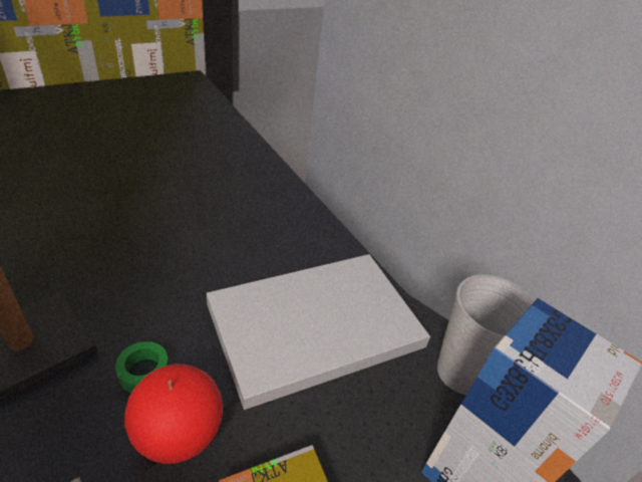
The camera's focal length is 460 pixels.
depth of the box @ (311, 327)
Use centimetres. Format: JSON
=> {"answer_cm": 50.9}
How far does the cup @ (469, 337) lie from the point of view of this shot? Use centimetres. Format: JSON
=> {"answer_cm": 43.2}
Is the spot at pixel (444, 474) more distant from the camera than 20 cm? Format: JSON
=> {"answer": true}
the spot at pixel (316, 477) or the spot at pixel (425, 310) nearer to camera
Format: JSON
=> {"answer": "spot at pixel (316, 477)"}
